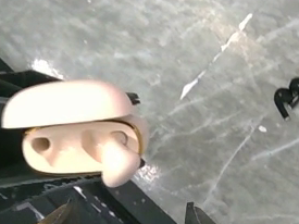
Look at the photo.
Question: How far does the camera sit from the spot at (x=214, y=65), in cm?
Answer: About 45.0 cm.

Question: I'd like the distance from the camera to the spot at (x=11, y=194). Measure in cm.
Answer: About 18.8 cm.

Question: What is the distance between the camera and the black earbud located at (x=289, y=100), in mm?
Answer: About 425 mm.

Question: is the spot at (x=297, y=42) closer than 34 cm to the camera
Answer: No.

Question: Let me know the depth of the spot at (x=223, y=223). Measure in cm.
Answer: About 43.9 cm.

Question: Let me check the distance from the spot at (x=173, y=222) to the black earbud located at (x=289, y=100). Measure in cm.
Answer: About 17.5 cm.

